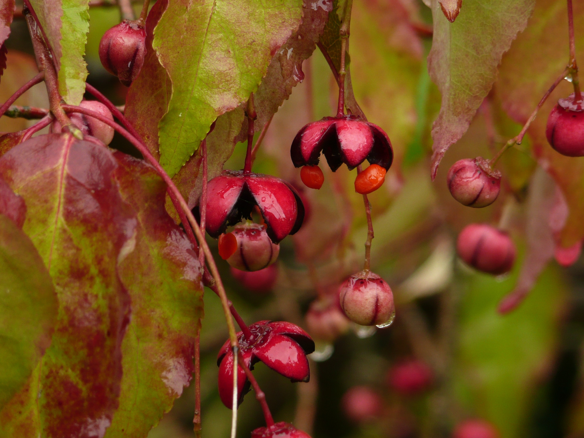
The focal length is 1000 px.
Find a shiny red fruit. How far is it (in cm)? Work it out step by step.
Position in the image: (342, 143)
Endpoints: (293, 143), (391, 144)
Span in the image = sqrt((391 - 293)**2 + (144 - 143)**2) = 98 px
True span ~ 1.6 cm
Depth = focal length * true span / span in the image = 1000 * 1.6 / 98 = 16.3 cm
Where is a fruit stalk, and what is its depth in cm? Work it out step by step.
Position in the image: (529, 120)
Endpoints: (491, 167), (569, 67)
Span in the image = sqrt((569 - 491)**2 + (167 - 67)**2) = 127 px
True span ~ 2.1 cm
Depth = focal length * true span / span in the image = 1000 * 2.1 / 127 = 16.5 cm
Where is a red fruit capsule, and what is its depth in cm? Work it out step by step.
Position in the image: (124, 50)
Endpoints: (119, 81), (127, 20)
Span in the image = sqrt((127 - 119)**2 + (81 - 20)**2) = 62 px
True span ~ 1.1 cm
Depth = focal length * true span / span in the image = 1000 * 1.1 / 62 = 17.7 cm
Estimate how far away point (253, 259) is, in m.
0.176
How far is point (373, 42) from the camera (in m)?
0.246
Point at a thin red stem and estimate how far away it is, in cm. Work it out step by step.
Position in the image: (181, 205)
Endpoints: (73, 105), (236, 345)
Span in the image = sqrt((236 - 73)**2 + (345 - 105)**2) = 290 px
True span ~ 4.2 cm
Depth = focal length * true span / span in the image = 1000 * 4.2 / 290 = 14.5 cm
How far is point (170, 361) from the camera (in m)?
0.149
